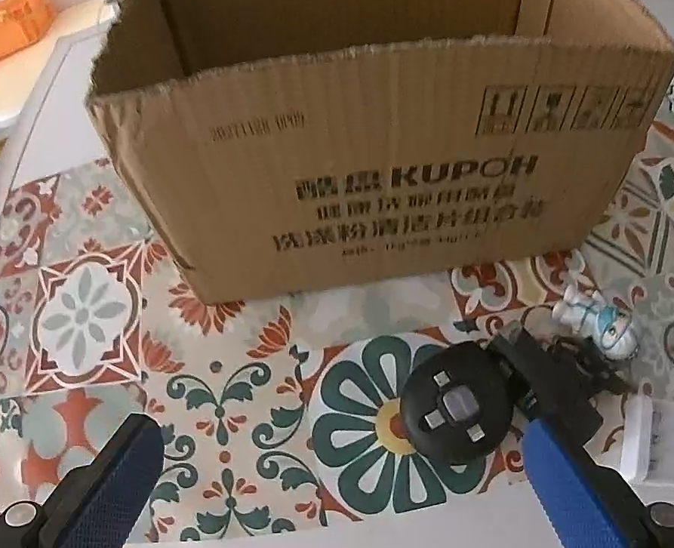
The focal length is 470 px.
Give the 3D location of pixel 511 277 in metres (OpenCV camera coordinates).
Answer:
(0.103, 0.002, 0.261)

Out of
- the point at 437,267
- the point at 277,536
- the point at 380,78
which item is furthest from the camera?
the point at 437,267

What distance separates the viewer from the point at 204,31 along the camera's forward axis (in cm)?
24.9

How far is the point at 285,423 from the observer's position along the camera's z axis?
0.748ft

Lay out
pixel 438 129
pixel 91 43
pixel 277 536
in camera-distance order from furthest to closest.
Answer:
pixel 91 43
pixel 277 536
pixel 438 129

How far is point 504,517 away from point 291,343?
0.476 ft

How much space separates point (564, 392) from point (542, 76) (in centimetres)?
14.2

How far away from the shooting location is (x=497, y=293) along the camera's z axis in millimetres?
256

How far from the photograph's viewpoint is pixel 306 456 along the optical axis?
0.716 feet

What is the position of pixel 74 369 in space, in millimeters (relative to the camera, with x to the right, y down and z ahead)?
(-163, 58, 250)

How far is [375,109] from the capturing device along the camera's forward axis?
0.494ft

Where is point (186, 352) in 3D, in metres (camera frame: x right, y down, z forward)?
(-0.086, 0.044, 0.252)

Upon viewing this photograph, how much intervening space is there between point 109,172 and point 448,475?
32.4 centimetres

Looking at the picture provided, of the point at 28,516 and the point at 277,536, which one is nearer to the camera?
the point at 28,516

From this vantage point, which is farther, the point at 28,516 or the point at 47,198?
the point at 47,198

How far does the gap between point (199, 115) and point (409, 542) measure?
20.3 centimetres

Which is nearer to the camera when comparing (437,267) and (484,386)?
(484,386)

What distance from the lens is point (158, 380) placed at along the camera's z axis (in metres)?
0.244

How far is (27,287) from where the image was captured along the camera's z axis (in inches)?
11.23

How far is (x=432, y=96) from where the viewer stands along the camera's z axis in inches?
5.82

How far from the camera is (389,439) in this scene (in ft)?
0.719

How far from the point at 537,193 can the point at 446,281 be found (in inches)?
3.11

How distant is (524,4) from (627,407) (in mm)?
256
